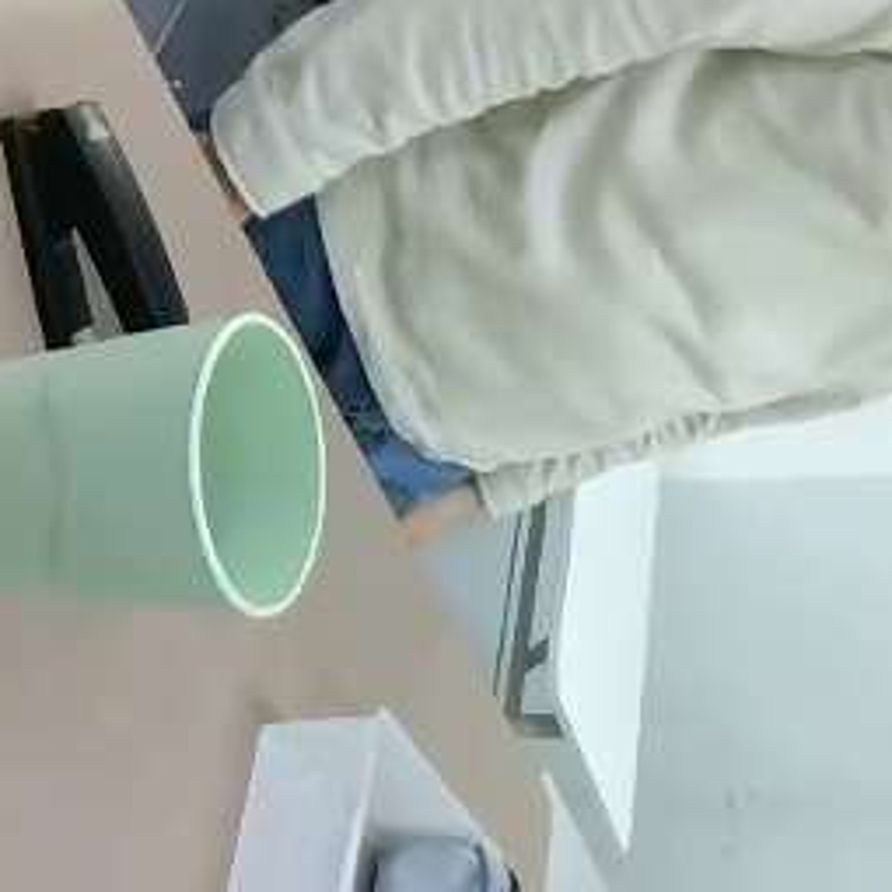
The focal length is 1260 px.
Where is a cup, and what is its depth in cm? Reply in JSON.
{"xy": [64, 466], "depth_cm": 33.3}
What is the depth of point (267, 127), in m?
0.756
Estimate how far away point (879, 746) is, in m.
3.864
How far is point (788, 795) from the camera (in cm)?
418.3
